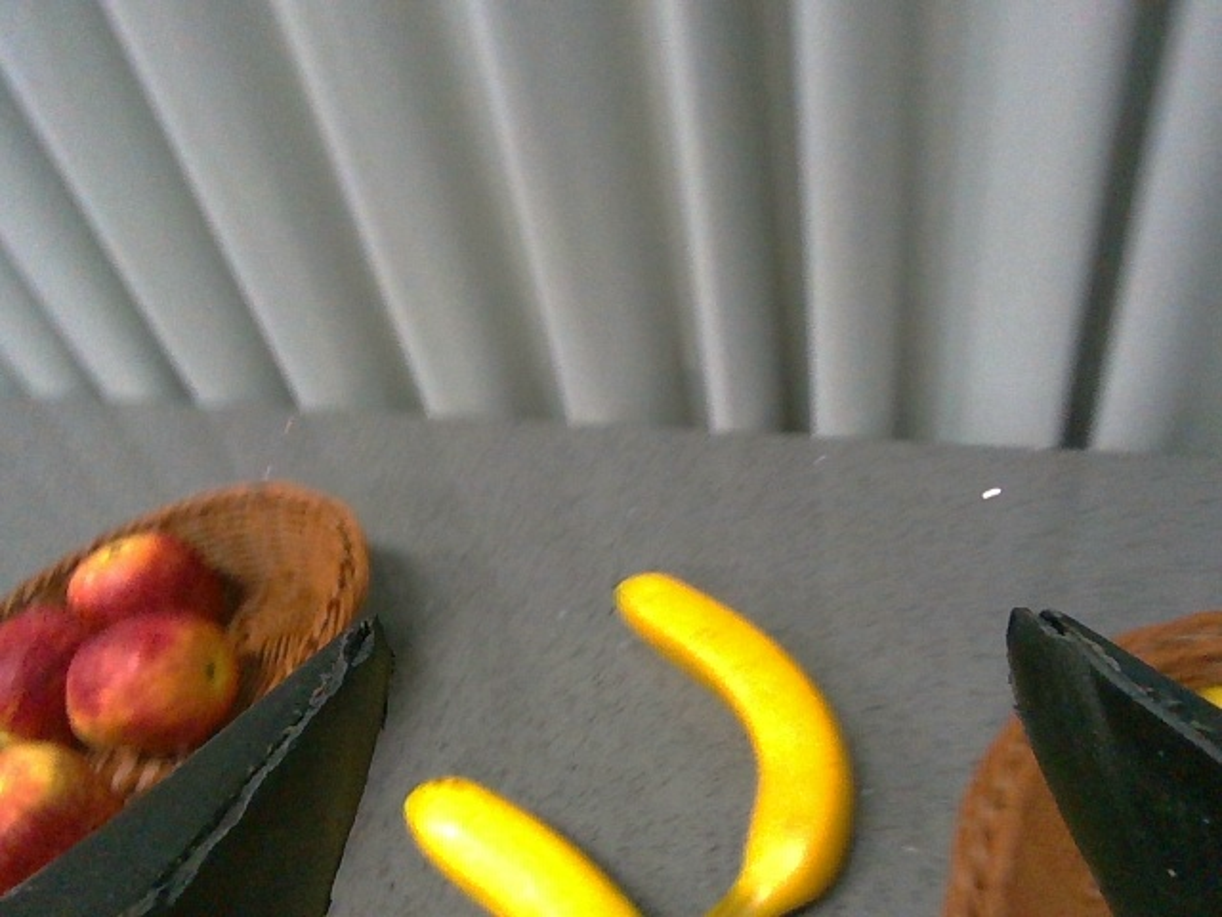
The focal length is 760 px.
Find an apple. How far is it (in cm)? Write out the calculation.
Position in the image: (149, 679)
Edge pixels: (152, 612), (152, 753)
Size in pixels = 753 − 612 = 141 px
True size ≈ 7.0 cm
Depth = focal length × true size / size in pixels = 760 × 7.0 / 141 = 37.7 cm
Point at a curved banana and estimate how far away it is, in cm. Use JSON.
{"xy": [799, 831], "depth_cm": 28.1}
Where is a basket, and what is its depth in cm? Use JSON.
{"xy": [995, 870], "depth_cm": 21.5}
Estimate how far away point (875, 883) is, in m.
0.28
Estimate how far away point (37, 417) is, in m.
0.91
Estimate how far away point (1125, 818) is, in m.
0.08
